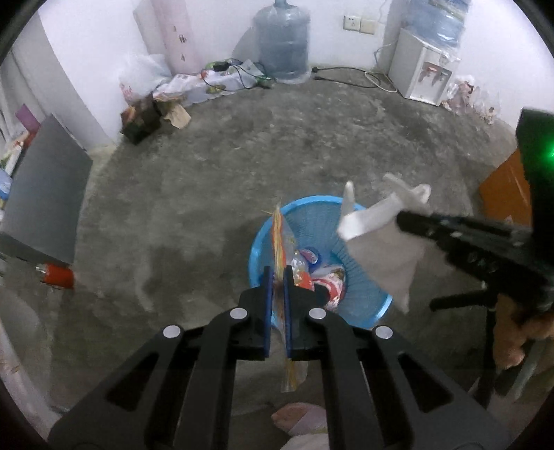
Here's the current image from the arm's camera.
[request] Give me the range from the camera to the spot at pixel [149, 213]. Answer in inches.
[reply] Maybe 24.8 inches.
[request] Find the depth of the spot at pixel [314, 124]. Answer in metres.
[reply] The depth is 0.738 metres.
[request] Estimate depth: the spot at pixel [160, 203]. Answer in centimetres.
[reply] About 64.4 centimetres.
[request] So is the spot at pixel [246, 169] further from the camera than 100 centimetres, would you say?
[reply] No.
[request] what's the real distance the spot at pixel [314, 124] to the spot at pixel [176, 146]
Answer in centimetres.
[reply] Around 54.3 centimetres, point to point.
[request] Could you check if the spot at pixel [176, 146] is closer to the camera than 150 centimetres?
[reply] Yes.
